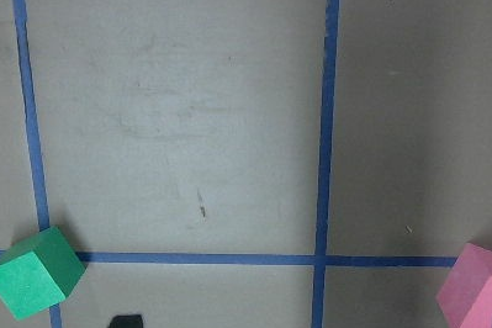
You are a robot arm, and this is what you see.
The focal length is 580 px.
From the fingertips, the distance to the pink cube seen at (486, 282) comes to 12.8 in.
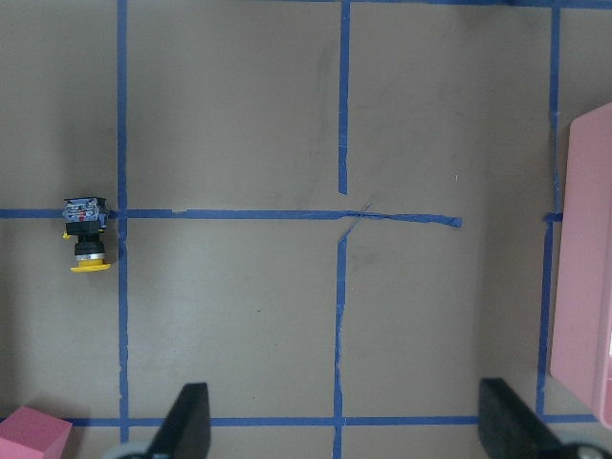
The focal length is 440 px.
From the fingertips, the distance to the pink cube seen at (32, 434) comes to 17.6 in.
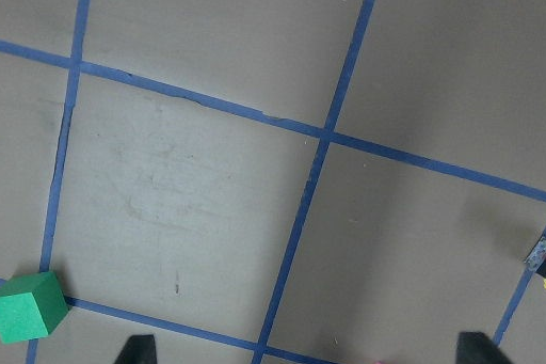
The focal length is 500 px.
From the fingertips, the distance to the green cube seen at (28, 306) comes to 15.4 in.
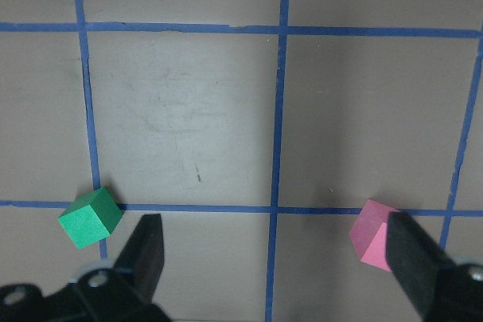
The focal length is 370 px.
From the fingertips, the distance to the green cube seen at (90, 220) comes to 14.4 in.
